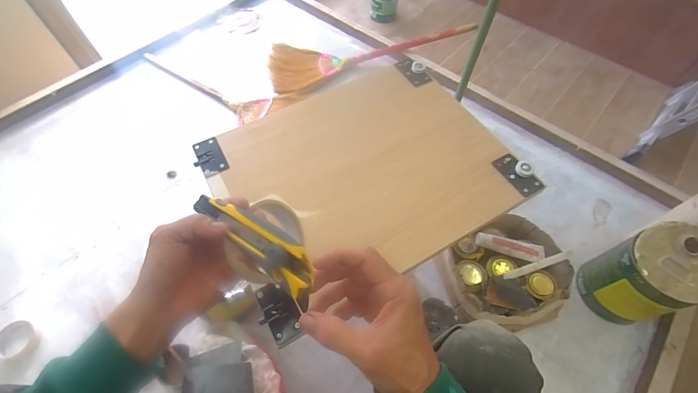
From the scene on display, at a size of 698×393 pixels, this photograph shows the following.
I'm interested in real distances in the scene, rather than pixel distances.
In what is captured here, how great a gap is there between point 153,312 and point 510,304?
2.266 feet

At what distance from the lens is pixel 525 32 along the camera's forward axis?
2004 millimetres

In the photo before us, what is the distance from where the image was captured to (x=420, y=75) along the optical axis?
70.7cm

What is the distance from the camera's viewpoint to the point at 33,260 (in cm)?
85.7

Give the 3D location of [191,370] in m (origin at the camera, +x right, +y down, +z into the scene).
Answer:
(-0.248, 0.274, 0.522)

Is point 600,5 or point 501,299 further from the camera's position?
point 600,5

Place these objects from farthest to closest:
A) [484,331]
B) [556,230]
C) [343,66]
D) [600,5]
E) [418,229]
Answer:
[600,5], [343,66], [556,230], [418,229], [484,331]

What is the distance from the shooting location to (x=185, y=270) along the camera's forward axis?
1.019 feet

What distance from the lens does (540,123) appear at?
1.09m

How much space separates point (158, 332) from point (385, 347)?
0.20 metres

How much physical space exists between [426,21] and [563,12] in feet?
2.64

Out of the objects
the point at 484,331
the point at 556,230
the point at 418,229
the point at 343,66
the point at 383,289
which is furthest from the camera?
the point at 343,66

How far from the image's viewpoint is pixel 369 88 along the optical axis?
0.71 metres

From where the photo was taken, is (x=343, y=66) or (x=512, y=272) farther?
(x=343, y=66)

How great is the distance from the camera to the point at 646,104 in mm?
1749

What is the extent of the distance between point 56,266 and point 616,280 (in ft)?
4.39

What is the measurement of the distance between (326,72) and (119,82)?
740 millimetres

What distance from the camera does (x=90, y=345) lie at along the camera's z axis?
0.28 m

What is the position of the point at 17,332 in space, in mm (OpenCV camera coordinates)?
(-759, 312, 758)

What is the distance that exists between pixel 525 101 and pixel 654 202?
90.8 cm

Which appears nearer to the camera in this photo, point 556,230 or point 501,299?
point 501,299

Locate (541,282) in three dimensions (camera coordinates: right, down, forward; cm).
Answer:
(44.9, 20.1, 77.2)

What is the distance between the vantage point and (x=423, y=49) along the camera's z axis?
193.9cm
